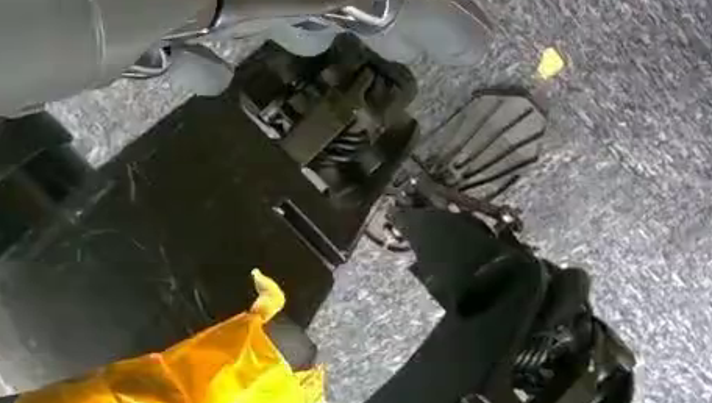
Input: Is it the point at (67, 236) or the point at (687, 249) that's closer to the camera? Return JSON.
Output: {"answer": "point at (67, 236)"}
